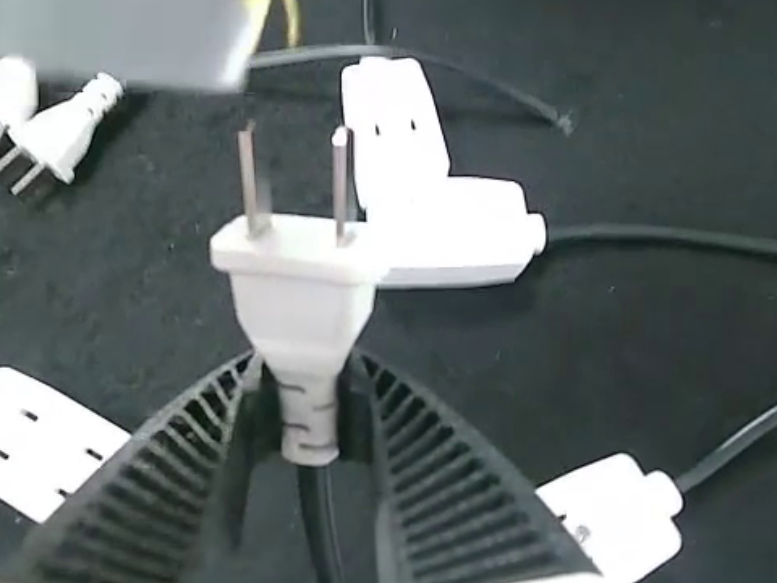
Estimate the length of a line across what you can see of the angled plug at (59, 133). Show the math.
Actual size ≈ 2.1 cm
Endpoints: (32, 118), (86, 148)
Size in pixels = sqrt((86 - 32)^2 + (148 - 118)^2) = 62 px
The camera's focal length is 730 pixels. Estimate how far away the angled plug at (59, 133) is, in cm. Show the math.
Depth = focal length * actual size / size in pixels = 730 * 2.1 / 62 = 24.7 cm
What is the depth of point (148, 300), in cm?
23.8
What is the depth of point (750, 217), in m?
0.255
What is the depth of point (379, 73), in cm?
25.5
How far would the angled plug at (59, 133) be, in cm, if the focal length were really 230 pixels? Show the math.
Depth = focal length * actual size / size in pixels = 230 * 2.1 / 62 = 7.8 cm
